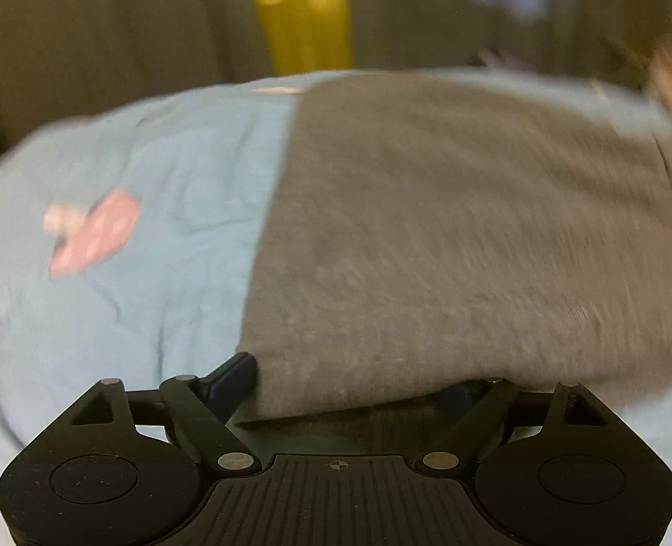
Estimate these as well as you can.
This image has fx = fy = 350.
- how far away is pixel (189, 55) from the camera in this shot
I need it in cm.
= 76.0
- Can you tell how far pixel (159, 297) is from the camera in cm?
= 17.8
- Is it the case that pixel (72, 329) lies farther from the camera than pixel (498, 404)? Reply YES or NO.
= YES
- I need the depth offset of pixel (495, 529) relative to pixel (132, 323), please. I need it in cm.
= -12.7
